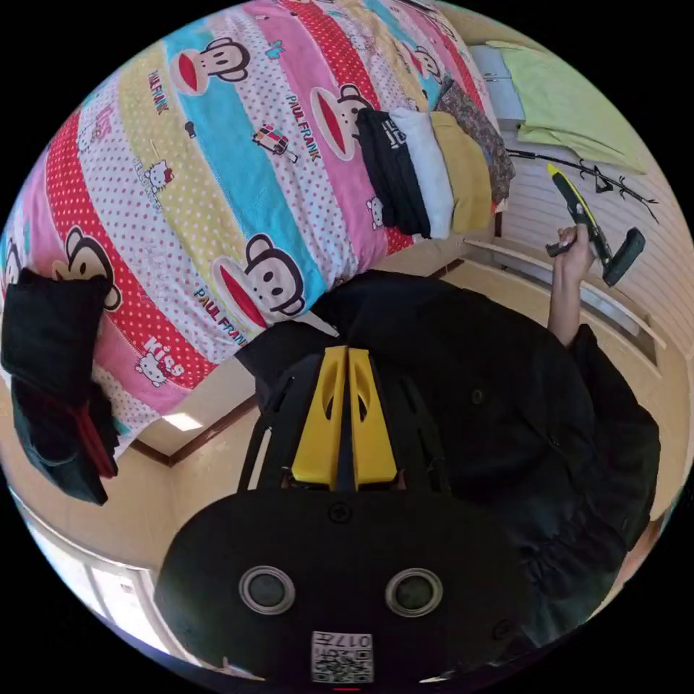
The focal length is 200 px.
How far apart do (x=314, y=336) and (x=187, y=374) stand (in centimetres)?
28.2

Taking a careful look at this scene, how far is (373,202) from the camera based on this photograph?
356mm

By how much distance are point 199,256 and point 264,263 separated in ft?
0.386

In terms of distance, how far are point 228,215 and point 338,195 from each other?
0.676 feet

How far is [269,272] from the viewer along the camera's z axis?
1.098 feet

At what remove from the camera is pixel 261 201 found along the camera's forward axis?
264mm

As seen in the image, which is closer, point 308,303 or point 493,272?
point 308,303

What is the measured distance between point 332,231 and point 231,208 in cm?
19.2

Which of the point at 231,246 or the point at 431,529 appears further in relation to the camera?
the point at 231,246

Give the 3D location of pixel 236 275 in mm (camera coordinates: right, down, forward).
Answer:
(-199, -140, 306)

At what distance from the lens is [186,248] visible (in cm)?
23.5

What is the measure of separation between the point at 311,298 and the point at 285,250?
115 millimetres

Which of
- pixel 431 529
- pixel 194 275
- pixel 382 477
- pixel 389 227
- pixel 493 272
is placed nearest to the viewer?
pixel 431 529

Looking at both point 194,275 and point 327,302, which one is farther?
point 327,302

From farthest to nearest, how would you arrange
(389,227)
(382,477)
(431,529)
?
(389,227)
(382,477)
(431,529)

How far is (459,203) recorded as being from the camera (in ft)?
1.057

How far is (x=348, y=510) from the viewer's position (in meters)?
0.047

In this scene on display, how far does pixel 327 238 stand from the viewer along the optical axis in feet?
1.171

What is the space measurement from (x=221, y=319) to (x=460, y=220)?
1.776ft

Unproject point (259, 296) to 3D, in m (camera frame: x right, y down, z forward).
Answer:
(-0.171, -0.110, 0.347)

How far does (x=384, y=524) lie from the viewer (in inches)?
1.70

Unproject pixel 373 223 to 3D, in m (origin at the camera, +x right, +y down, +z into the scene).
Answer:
(0.048, -0.284, 0.381)

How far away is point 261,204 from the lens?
268 millimetres
